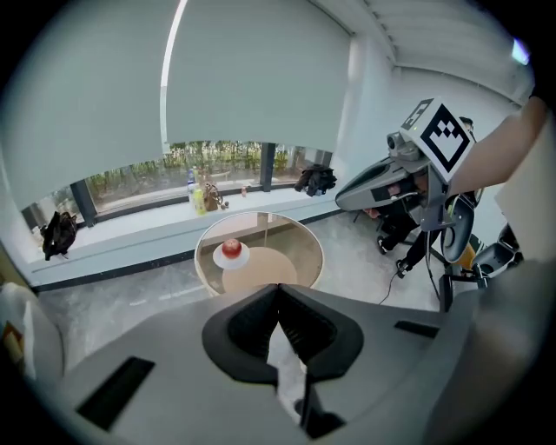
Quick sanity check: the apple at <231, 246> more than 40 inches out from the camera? no
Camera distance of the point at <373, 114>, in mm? 1349 millimeters
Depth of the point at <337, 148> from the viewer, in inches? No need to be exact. 66 inches
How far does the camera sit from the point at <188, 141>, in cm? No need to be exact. 79 centimeters
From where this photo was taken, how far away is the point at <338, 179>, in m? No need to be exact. 1.80 meters
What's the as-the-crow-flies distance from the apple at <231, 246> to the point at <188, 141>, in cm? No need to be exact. 90 centimeters
